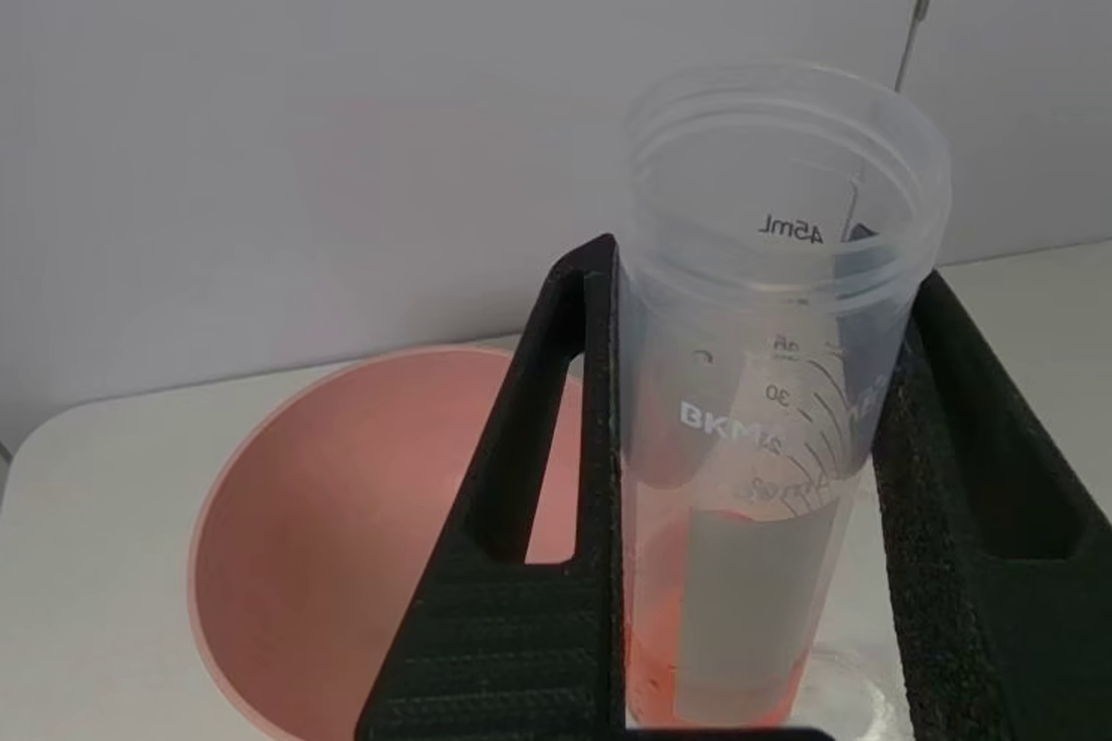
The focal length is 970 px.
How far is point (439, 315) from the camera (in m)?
0.445
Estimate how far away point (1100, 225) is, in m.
0.520
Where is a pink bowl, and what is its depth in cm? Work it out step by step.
Location: (318, 529)
Endpoints: (246, 716), (387, 357)
Apparent span = sqrt((387 - 246)^2 + (716 - 357)^2) = 386 px
Actual span ≈ 13.0 cm
Depth = focal length * actual span / apparent span = 970 * 13.0 / 386 = 32.7 cm
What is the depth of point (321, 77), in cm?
34.1
